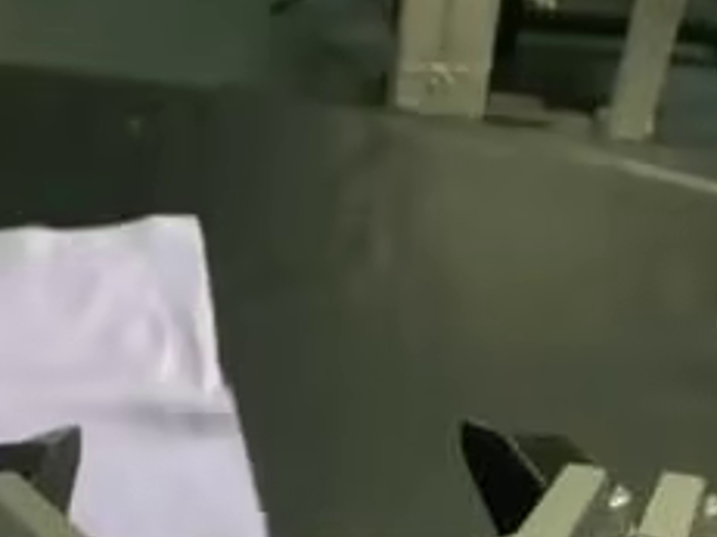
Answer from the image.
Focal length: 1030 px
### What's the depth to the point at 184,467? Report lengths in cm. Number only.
34.8

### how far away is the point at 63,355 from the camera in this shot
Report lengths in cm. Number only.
38.3

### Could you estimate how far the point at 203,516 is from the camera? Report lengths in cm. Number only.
33.5

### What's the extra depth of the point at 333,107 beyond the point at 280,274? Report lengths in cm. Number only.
10.6

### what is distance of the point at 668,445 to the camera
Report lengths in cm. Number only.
38.1

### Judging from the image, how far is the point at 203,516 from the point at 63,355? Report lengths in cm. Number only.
9.2

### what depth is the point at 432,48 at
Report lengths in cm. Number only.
126.4

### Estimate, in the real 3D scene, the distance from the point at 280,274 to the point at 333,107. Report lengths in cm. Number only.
13.9

